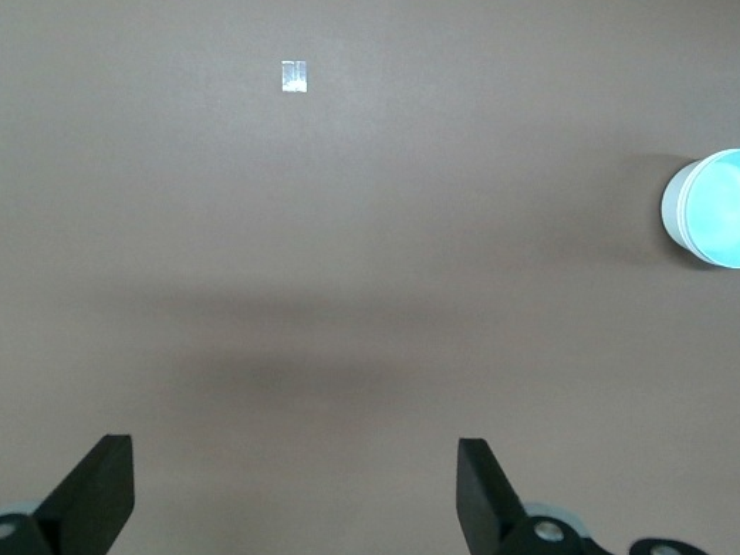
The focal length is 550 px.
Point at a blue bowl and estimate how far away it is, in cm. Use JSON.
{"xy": [733, 209], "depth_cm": 57.0}
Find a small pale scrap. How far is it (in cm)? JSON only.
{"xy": [296, 77], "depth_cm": 55.5}
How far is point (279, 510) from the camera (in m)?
0.611
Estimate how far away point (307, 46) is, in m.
0.552
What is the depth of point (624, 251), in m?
0.593
